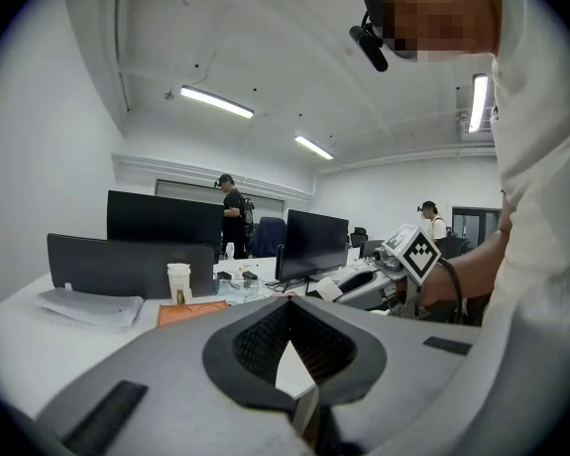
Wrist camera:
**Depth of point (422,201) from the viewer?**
252.8 cm.

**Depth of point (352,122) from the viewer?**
271.7 cm.

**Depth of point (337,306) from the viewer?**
8.8 cm.

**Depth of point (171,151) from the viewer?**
256.9 cm.

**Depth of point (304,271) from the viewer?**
84.8 cm.

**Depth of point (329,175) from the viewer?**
442.5 cm.

